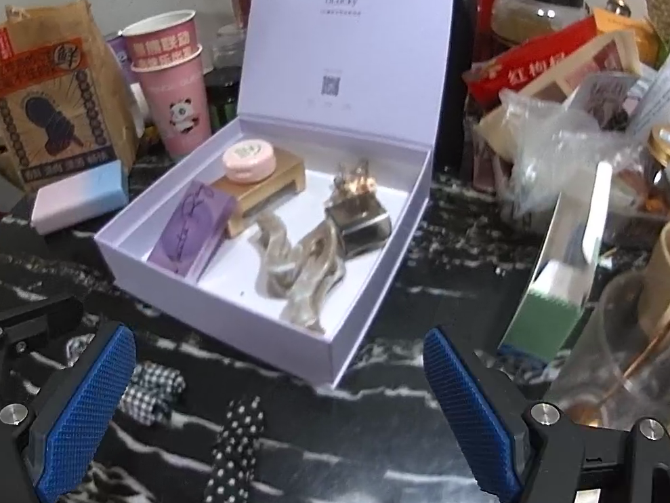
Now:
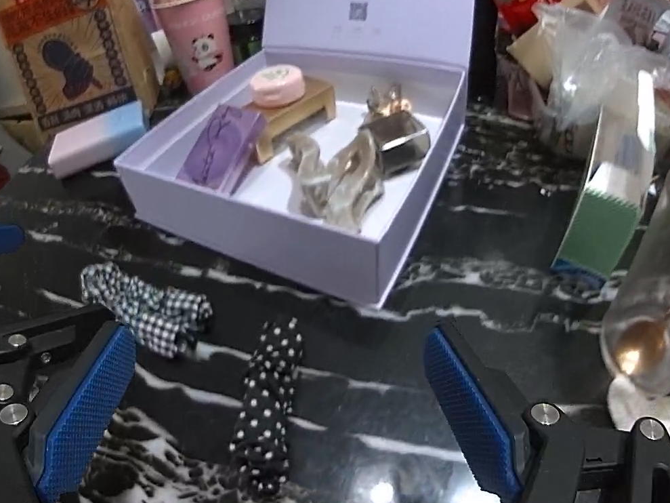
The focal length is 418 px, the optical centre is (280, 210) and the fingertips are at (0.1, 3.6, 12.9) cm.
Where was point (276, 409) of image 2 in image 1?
[240, 478]
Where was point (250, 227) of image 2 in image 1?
[219, 314]
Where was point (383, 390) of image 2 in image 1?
[333, 462]
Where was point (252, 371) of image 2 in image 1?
[219, 445]
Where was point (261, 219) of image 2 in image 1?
[229, 310]
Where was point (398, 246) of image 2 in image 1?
[353, 332]
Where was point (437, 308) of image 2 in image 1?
[387, 388]
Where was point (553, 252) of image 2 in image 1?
[500, 336]
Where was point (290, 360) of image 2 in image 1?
[252, 436]
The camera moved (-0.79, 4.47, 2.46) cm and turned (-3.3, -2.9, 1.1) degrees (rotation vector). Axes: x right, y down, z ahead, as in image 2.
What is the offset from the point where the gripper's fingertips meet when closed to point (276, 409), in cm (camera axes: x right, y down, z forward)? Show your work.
In image 1: (240, 478)
Lens distortion: too large to triangulate
Depth ≈ 18.9 cm
Right of the camera ≈ -0.2 cm
Down from the camera ≈ 9.8 cm
From the fingertips = (right, down, depth) − fingertips = (-0.2, 9.8, 18.9) − (0.1, 3.6, 12.9) = (-0.3, 6.2, 6.0) cm
Between the fingers? no
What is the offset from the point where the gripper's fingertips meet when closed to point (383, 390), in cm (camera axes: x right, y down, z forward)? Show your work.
In image 1: (333, 462)
Lens distortion: too large to triangulate
Depth ≈ 20.5 cm
Right of the camera ≈ 5.6 cm
Down from the camera ≈ 9.7 cm
From the fingertips = (right, down, depth) − fingertips = (5.6, 9.7, 20.5) − (0.1, 3.6, 12.9) = (5.5, 6.1, 7.6) cm
Between the fingers? no
